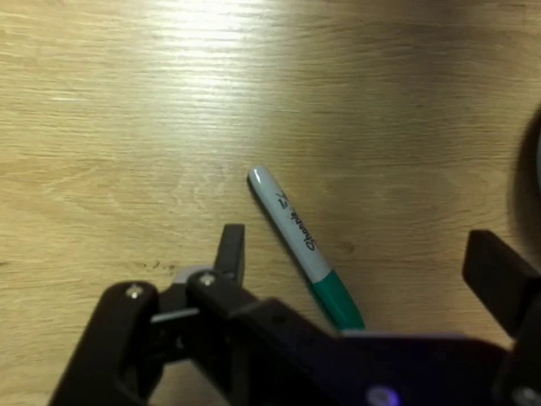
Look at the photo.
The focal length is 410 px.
Operator: How much distance separates the camera from the green marker at 307,247? [cm] Roughly is fine.
Robot: 28 centimeters
Operator: does the camera sit more than 72 centimeters from point 203,383
Yes or no?
Robot: no
Operator: need distance point 482,335 to the green marker at 307,247
[cm] Roughly is fine.
Robot: 16 centimeters
Operator: Point 482,335 is less than 20 centimeters from camera, true? Yes or no?
Robot: no
Operator: Range to point 444,31? [cm] Roughly is fine.
Robot: 31 centimeters
Operator: Depth reading at point 331,316? [cm] Roughly is fine.
Robot: 29 centimeters
Operator: Any idea how far point 444,31 is from point 331,316? [cm] Roughly is fine.
Robot: 23 centimeters
Operator: Let me know the depth of point 391,270. [cm] Roughly is fine.
Robot: 31 centimeters
